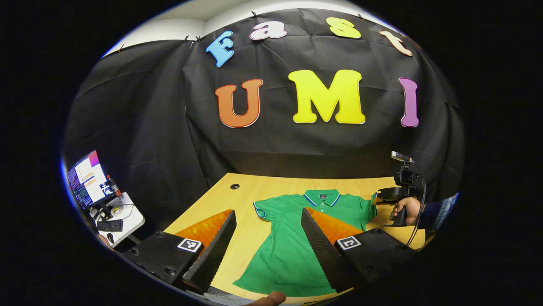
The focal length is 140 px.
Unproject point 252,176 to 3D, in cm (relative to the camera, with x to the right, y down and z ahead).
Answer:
(-10.7, 13.0, 79.3)

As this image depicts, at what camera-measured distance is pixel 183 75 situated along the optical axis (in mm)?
630

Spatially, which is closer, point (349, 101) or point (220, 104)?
point (349, 101)

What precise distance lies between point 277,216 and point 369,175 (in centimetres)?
53.5

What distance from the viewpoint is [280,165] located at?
71.1 centimetres

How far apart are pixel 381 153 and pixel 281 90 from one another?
60.9 cm

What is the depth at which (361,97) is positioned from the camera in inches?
18.03

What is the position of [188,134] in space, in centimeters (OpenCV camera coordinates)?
(-54.0, -17.1, 77.6)

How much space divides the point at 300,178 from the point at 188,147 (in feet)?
2.429

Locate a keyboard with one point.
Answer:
(109, 225)

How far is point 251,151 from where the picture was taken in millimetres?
726

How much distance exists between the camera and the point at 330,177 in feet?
2.178

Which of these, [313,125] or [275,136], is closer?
[313,125]

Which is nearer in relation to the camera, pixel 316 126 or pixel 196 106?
pixel 316 126

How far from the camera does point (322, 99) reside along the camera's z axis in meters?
0.524

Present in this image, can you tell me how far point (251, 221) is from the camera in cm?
45.2

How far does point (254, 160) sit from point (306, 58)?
66.8cm

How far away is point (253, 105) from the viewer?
642mm
